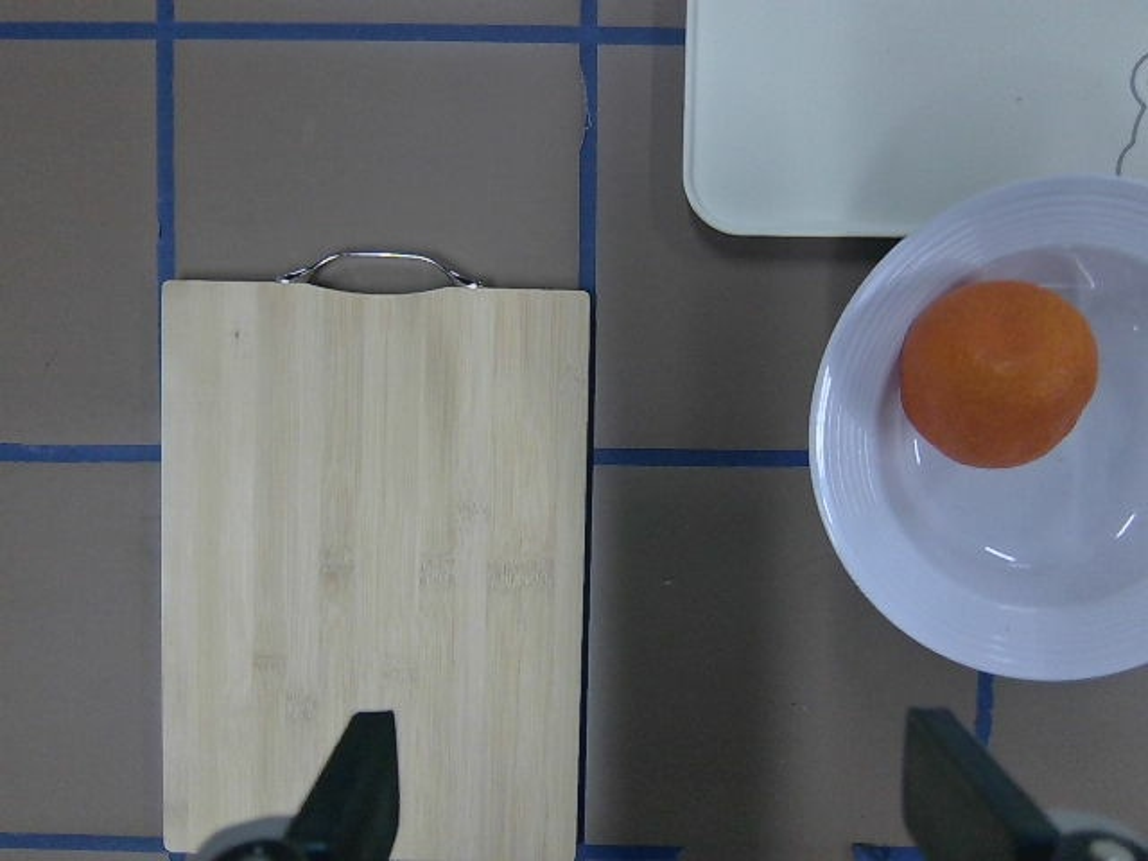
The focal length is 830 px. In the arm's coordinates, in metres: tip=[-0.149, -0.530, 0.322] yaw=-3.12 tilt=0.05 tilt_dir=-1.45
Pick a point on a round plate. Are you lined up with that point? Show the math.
Round plate: at (1010, 569)
Where the gripper would land: (603, 499)
Gap right in the picture ≈ 0.233 m
Gap up in the picture ≈ -0.040 m
Picture right, in the arm's axes = (cos(yaw), sin(yaw)) = (cos(-3.12), sin(-3.12)) = (-1.000, -0.022)
Picture up, in the arm's axes = (-sin(yaw), cos(yaw)) = (0.022, -1.000)
Move = gap right × picture right + gap up × picture up = 0.233 × (-1.000, -0.022) + (-0.040) × (0.022, -1.000) = (-0.234, 0.035) m
Goal = tip + move = (-0.149, -0.530) + (-0.234, 0.035) = (-0.383, -0.495) m
Distance to move = √((-0.234)² + 0.035²) = 0.237 m
Lined up (within 0.02 m)? 0.237 ≥ 0.02, so no
